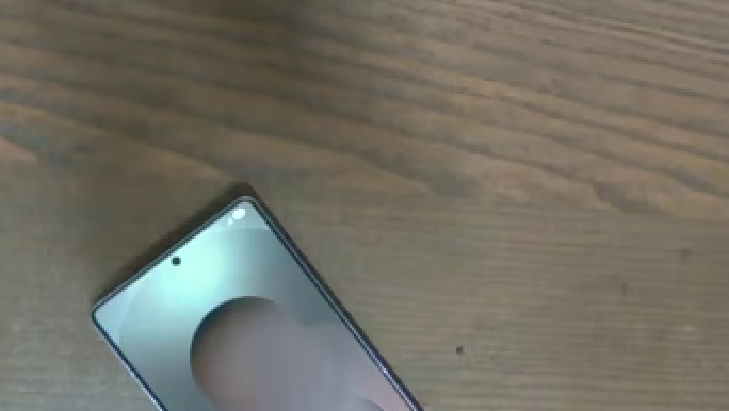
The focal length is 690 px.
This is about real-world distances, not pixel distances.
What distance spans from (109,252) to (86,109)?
5.9cm

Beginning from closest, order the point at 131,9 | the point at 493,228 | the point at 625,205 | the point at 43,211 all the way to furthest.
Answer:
the point at 43,211 → the point at 131,9 → the point at 493,228 → the point at 625,205

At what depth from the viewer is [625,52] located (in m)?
0.349

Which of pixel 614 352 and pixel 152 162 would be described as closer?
pixel 152 162

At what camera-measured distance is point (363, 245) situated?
0.294 metres

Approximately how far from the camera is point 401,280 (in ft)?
0.970

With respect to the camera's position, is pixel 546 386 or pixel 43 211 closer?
pixel 43 211

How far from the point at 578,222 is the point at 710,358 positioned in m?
0.091

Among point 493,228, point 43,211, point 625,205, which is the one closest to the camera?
point 43,211

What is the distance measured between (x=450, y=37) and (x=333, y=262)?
0.119 meters

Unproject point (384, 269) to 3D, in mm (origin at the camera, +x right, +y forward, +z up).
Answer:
(8, 294, -28)

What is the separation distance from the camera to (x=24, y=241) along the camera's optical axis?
0.847 ft

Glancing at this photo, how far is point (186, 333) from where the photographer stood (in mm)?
261

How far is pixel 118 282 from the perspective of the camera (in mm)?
264

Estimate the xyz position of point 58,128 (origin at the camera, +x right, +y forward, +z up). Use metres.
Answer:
(-0.121, 0.270, 0.030)

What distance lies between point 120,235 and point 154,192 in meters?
0.022

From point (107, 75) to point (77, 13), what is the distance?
28 mm

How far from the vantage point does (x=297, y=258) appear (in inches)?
10.92

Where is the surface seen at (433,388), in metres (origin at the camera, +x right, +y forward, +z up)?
(0.029, 0.290, -0.078)

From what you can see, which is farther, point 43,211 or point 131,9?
point 131,9

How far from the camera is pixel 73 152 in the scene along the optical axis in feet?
0.886

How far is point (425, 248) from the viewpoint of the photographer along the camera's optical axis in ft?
0.988

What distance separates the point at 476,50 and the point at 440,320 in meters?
0.125
